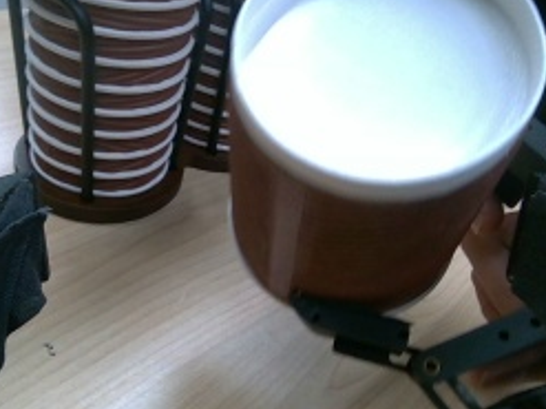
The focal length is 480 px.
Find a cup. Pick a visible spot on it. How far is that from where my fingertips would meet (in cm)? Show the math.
Where the fingertips would meet: at (270, 190), depth ≈ 11.2 cm
Cup: at (387, 47), depth ≈ 11.0 cm
Forward = object depth − fingertip depth = 11.0 − 11.2 = -0.2 cm
Right of the fingertips ≈ 2.7 cm
Down from the fingertips ≈ -3.3 cm
Total distance = √(forward² + right² + down²) = √((-0.2)² + 2.7² + (-3.3)²) = 4.3 cm
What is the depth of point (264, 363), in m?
0.229
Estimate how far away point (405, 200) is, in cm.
9.7
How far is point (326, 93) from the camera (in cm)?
10.8
